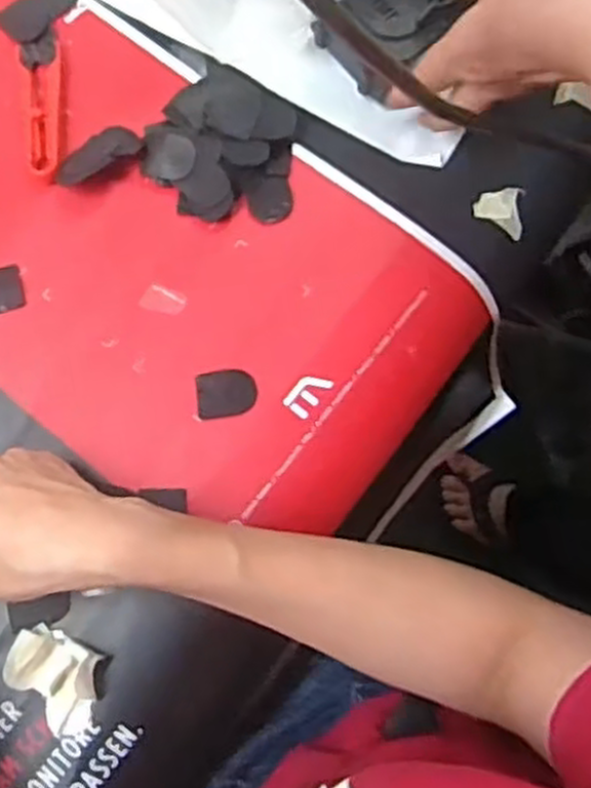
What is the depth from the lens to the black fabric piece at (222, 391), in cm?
47.9
